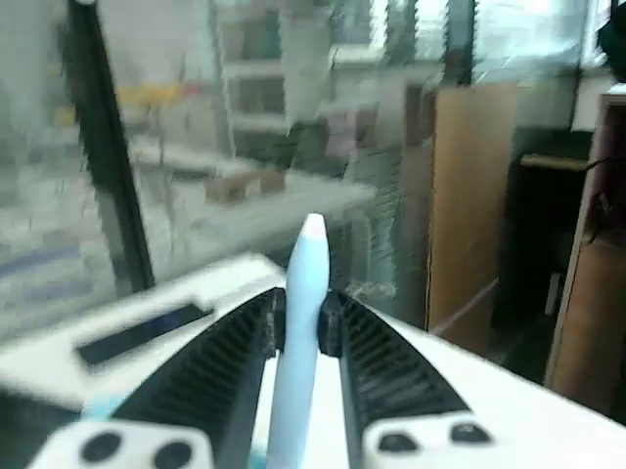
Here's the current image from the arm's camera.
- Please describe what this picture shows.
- A black and white gripper holds a slim pale blue object upright over a white surface, with glass panels and a blurry room with desks and shelves behind it.
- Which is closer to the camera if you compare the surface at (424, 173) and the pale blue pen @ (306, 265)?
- the pale blue pen @ (306, 265)
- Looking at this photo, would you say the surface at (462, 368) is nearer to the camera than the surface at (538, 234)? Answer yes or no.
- yes
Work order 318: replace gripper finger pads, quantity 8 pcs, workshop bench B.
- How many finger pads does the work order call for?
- The work order calls for 8 pcs.
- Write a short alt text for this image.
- A robot-style gripper holding a pale blue, pen-like object in front of a glass partition.
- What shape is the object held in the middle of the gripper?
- It is long and slender, with a narrower tip at the top.
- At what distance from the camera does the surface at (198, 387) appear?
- 8.9 centimetres
